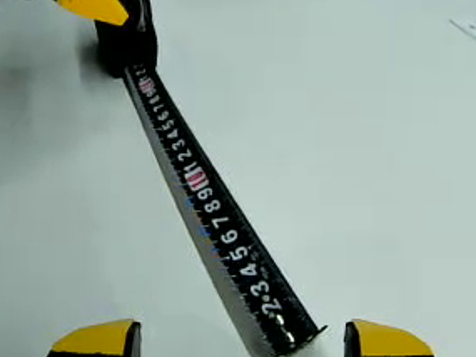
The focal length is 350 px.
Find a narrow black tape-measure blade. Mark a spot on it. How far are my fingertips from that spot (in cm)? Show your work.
Where the fingertips would meet: at (253, 311), depth ≈ 12.5 cm
Narrow black tape-measure blade: at (217, 224), depth ≈ 17.1 cm
Ahead = object depth − fingertip depth = 17.1 − 12.5 = 4.6 cm
Right of the fingertips ≈ -1.6 cm
Down from the fingertips ≈ -2.5 cm
Total distance = √(ahead² + right² + down²) = √(4.6² + (-1.6)² + (-2.5)²) = 5.5 cm
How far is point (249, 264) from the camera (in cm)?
15.5
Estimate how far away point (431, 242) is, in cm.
17.7
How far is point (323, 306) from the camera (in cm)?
15.5
